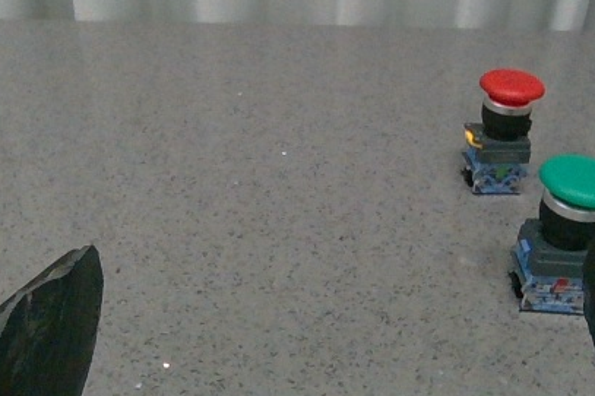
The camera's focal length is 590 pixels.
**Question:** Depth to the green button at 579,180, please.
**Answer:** 0.262m

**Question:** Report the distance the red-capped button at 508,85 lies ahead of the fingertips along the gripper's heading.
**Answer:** 0.245m

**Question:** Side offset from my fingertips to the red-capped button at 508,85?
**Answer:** 0.131m to the right

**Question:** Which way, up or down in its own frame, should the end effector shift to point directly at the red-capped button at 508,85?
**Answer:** down

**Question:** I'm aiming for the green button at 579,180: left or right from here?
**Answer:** right

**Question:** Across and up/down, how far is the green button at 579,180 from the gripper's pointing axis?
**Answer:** 0.127m to the right, then 0.079m down

